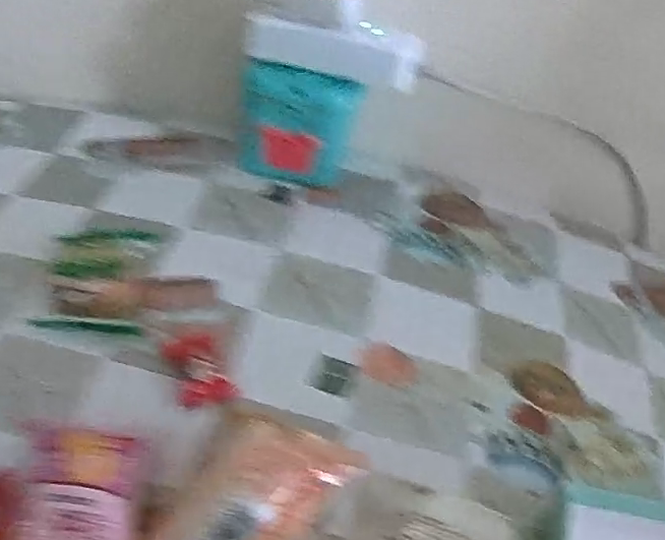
Operator: Now find how far the point at [469, 142] is from the point at [195, 230]. (Unit: centimeters)
Robot: 23.8 centimetres
Operator: i need the depth for the point at [128, 115]
(Unit: centimeters)
Robot: 51.7 centimetres
Operator: camera to the point at [152, 266] distance pls
(Unit: centimeters)
Robot: 37.7 centimetres
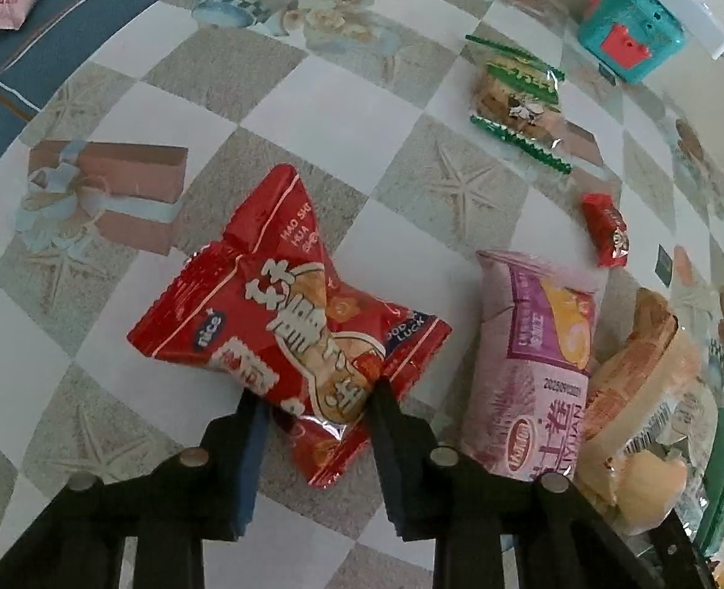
Operator: Now find how far the point at [134, 385] is from the point at [162, 395]. (Unit: centimeters)
Robot: 1.2 centimetres
Operator: i need the depth for the point at [94, 353]
(Unit: centimeters)
Robot: 11.7 centimetres
Operator: camera to the point at [91, 128] distance pls
(Unit: centimeters)
Robot: 13.3 centimetres
